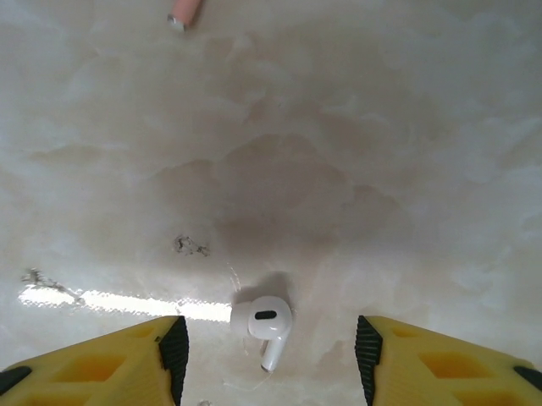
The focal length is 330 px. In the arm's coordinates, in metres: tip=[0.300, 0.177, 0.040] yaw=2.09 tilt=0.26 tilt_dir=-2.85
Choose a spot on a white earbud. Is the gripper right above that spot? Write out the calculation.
White earbud: pixel (264, 320)
Spot straight below the gripper: (268, 291)
Offset right in the image ≈ -0.002 m
Offset up in the image ≈ -0.008 m
Image right, in the arm's axes = (cos(yaw), sin(yaw)) = (cos(2.09), sin(2.09)) = (-0.496, 0.868)
Image up, in the arm's axes = (-sin(yaw), cos(yaw)) = (-0.868, -0.496)
Move = offset right * image right + offset up * image up = -0.002 * (-0.496, 0.868) + (-0.008) * (-0.868, -0.496) = (0.008, 0.002) m
Target = tip + move = (0.300, 0.177) + (0.008, 0.002) = (0.308, 0.179) m
Length of the move = sqrt(0.008^2 + 0.002^2) = 0.008 m
Lined up (within 0.02 m)? 0.008 < 0.02, so yes
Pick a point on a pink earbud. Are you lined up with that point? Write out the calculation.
Pink earbud: pixel (182, 13)
Spot straight below the gripper: (268, 291)
Offset right in the image ≈ -0.025 m
Offset up in the image ≈ 0.091 m
Image right, in the arm's axes = (cos(yaw), sin(yaw)) = (cos(2.09), sin(2.09)) = (-0.496, 0.868)
Image up, in the arm's axes = (-sin(yaw), cos(yaw)) = (-0.868, -0.496)
Move = offset right * image right + offset up * image up = -0.025 * (-0.496, 0.868) + 0.091 * (-0.868, -0.496) = (-0.067, -0.067) m
Target = tip + move = (0.300, 0.177) + (-0.067, -0.067) = (0.233, 0.110) m
Length of the move = sqrt((-0.067)^2 + (-0.067)^2) = 0.095 m
Lined up (within 0.02 m)? 0.095 >= 0.02, so no
